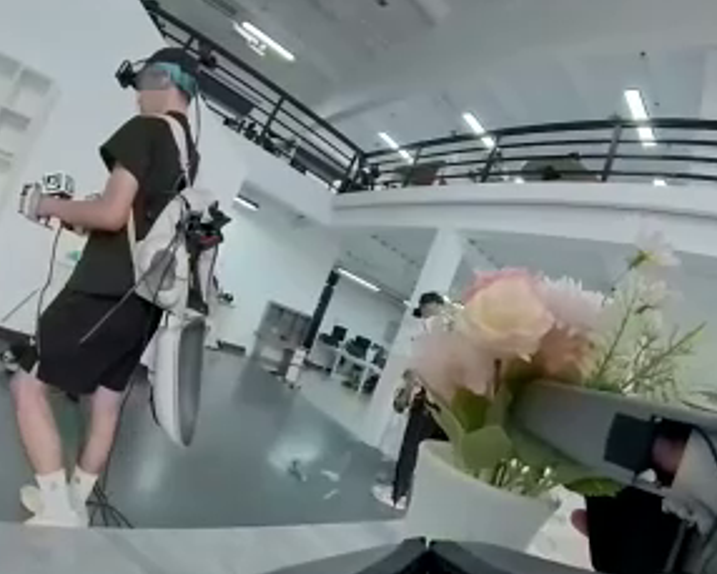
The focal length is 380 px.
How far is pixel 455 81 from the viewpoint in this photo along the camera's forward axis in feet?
18.088

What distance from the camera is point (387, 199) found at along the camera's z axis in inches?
189.66

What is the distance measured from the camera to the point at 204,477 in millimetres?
2157

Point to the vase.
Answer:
(472, 497)

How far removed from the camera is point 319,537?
450mm

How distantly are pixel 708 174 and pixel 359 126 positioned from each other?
25.008ft

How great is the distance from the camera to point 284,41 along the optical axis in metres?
7.174

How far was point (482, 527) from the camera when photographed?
0.447ft

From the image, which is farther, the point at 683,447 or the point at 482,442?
the point at 482,442

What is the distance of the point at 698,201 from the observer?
2.078 metres

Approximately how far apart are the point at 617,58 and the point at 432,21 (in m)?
3.030

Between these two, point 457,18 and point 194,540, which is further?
point 457,18

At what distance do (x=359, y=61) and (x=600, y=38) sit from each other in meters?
4.624

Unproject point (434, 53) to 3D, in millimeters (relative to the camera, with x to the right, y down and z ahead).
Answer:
(1132, -3913, 5929)

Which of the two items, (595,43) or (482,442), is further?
(595,43)

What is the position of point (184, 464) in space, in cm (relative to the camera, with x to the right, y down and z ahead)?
(-116.9, 110.1, 222.7)

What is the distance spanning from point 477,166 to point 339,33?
421.8 centimetres

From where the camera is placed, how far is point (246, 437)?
308.2 centimetres
